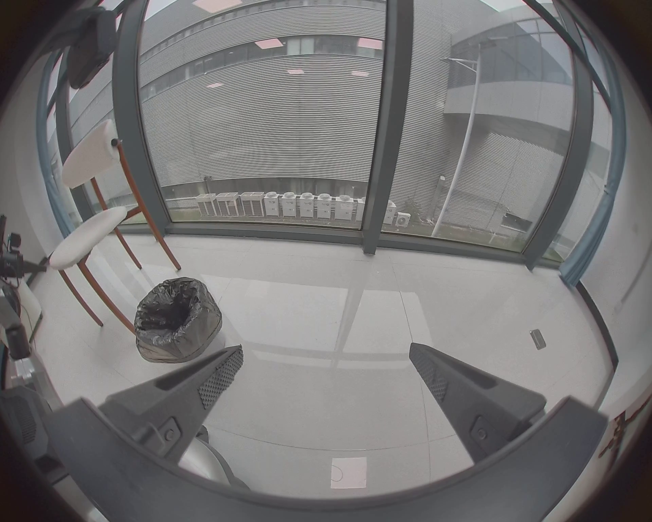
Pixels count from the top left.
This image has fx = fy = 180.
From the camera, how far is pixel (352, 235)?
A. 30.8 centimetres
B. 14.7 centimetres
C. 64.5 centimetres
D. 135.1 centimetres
C
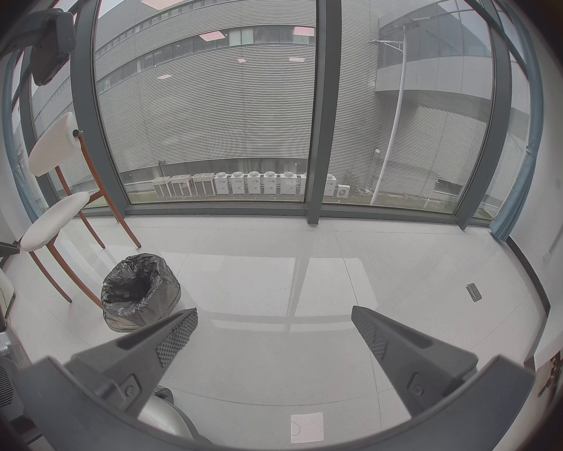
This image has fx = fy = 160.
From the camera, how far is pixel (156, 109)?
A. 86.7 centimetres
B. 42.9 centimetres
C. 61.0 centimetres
B
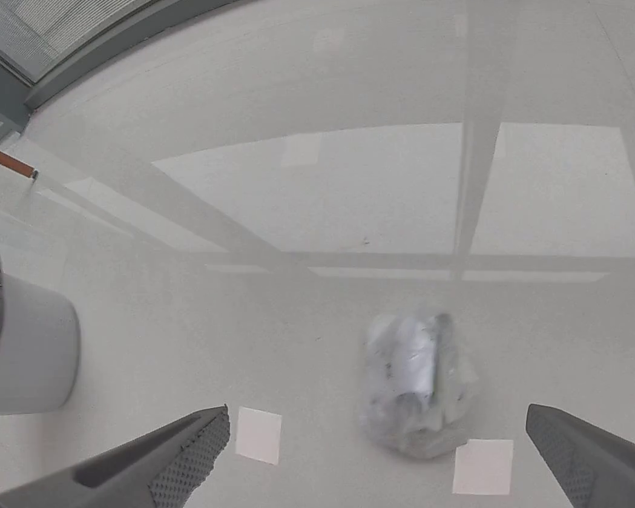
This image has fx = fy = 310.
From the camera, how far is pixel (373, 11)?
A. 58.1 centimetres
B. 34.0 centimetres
B
